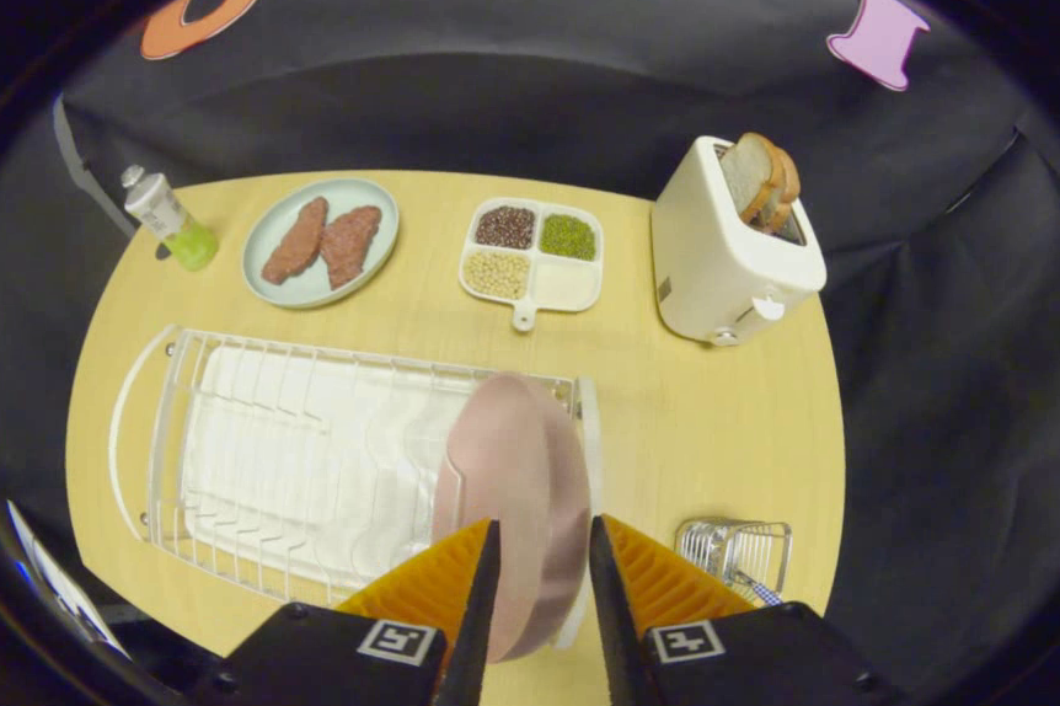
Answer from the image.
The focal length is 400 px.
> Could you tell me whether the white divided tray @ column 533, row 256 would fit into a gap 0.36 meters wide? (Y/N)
Y.
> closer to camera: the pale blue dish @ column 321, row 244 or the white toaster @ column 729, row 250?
It looks like the white toaster is nearer.
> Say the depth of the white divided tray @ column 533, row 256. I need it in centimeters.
45.4 centimeters from the camera.
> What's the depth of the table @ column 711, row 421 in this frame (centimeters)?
Somewhere near 42.3 centimeters.
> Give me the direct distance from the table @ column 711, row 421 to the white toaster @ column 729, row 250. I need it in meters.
I'd say 0.220 meters.
